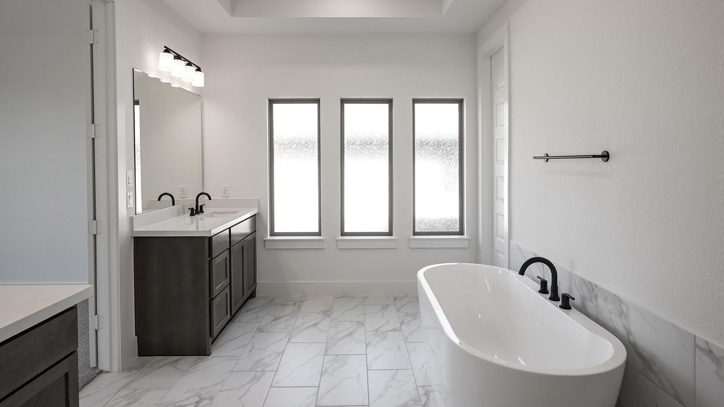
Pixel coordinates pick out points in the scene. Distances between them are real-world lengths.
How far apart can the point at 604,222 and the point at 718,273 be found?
0.70m

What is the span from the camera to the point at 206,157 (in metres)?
4.32

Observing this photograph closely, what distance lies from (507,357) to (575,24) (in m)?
1.94

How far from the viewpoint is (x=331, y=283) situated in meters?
4.41

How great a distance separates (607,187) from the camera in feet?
6.93

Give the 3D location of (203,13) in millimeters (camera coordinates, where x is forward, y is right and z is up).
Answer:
(3719, -1342, 1609)

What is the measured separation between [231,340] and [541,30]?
120 inches

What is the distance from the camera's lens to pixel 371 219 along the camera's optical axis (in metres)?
4.52

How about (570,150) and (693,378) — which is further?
(570,150)

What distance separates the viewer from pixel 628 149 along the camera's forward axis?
1950mm

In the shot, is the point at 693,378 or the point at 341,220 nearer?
the point at 693,378

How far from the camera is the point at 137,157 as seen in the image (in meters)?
2.99

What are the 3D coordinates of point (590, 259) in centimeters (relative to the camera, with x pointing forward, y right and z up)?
(229, 119, -29)

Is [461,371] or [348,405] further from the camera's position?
[348,405]

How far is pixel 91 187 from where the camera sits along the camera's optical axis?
270cm

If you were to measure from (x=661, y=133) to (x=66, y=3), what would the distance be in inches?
154

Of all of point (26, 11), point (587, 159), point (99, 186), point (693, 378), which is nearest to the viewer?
point (693, 378)

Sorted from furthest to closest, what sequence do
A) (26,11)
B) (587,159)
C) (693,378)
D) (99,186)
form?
(26,11) > (99,186) > (587,159) > (693,378)

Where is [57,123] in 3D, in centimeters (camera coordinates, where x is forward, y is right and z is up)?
(379, -263, 69)

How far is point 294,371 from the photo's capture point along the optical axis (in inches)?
110

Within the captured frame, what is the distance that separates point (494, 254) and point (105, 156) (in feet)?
10.6

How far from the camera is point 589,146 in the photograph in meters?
2.28

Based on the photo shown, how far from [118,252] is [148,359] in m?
0.77
